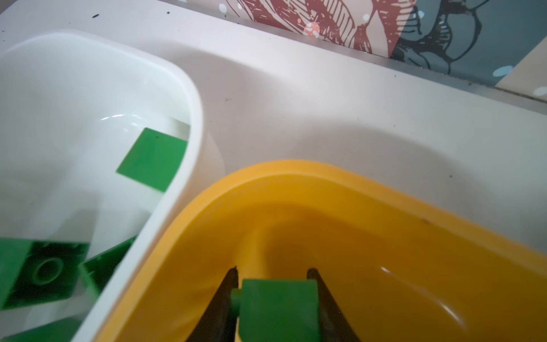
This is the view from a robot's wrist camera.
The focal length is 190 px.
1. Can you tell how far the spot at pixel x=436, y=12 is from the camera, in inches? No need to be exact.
6 inches
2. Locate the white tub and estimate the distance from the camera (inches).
x=193, y=97, 3 inches
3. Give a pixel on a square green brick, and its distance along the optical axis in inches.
x=278, y=308, 3 inches
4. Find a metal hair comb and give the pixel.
I don't see a metal hair comb.
